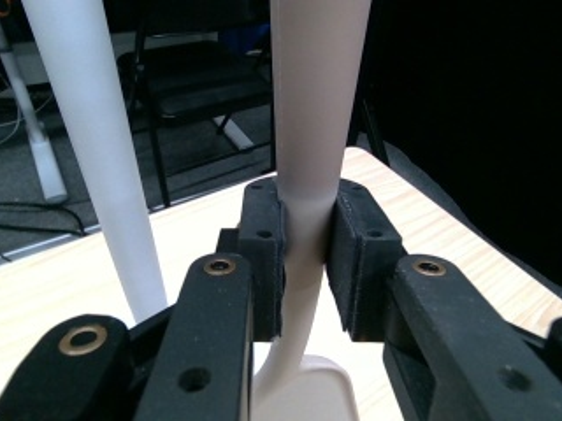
| pixel 120,192 depth beyond pixel 338,239 | 0.05 m |
| pixel 202,146 compared to pixel 78,228, nearer | pixel 78,228 |
| direct distance pixel 78,228–pixel 202,146 | 0.61 m |
| closer: pixel 510,300 or pixel 60,171 | pixel 510,300 |
| pixel 352,132 camera range | 1.58 m |
| dist pixel 120,192 to pixel 352,132 | 1.51 m |
